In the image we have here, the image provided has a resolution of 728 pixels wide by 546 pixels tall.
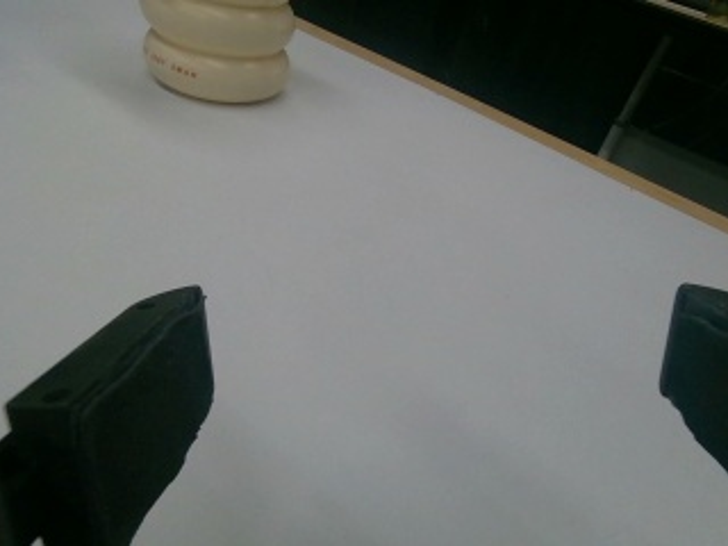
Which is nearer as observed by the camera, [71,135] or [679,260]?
[71,135]

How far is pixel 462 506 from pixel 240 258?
142mm

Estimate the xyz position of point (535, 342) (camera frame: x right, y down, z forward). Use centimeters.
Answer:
(8.1, 3.2, 22.7)

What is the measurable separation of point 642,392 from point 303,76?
363mm

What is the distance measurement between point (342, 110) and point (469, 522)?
32.3 centimetres

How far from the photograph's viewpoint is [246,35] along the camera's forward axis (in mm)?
330

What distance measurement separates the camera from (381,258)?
254 millimetres

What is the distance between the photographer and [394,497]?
0.157 metres

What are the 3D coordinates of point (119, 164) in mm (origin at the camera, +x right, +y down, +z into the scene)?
(-130, -58, 270)

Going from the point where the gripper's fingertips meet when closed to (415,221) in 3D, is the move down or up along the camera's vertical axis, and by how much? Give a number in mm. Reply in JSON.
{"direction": "up", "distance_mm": 36}

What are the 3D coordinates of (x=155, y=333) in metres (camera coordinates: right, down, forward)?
(-0.030, 0.009, 0.073)

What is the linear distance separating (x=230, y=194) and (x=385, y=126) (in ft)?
0.546

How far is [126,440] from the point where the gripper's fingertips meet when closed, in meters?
0.067

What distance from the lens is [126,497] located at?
6.4cm

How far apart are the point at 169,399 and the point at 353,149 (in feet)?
0.961

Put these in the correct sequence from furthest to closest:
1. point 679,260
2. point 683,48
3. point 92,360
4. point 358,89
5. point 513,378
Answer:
point 683,48 > point 358,89 > point 679,260 > point 513,378 > point 92,360

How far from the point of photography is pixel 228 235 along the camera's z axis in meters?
0.242

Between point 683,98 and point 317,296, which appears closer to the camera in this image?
point 317,296

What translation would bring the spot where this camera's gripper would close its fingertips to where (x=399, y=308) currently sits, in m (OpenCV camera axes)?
(0.002, 0.010, 0.115)

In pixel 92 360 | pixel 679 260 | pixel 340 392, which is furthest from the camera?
pixel 679 260

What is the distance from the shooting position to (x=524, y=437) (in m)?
0.184

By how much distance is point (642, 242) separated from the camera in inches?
12.96

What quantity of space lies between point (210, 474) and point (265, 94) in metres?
0.289

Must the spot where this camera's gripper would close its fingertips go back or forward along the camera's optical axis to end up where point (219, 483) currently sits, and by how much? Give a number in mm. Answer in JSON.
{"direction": "forward", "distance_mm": 38}

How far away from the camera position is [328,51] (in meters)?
0.515

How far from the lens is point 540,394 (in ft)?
0.665

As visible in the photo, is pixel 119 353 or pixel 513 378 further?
pixel 513 378
